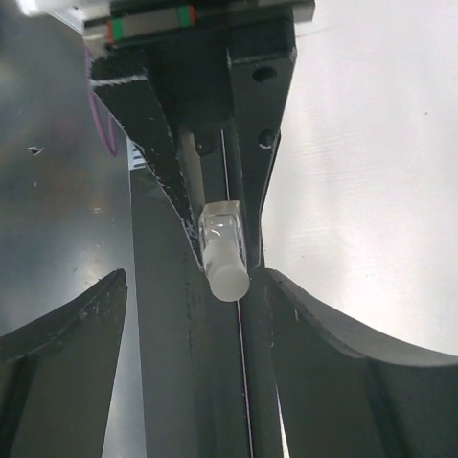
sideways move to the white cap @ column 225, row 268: Right 12 mm.
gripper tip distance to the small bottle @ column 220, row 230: 35 mm.
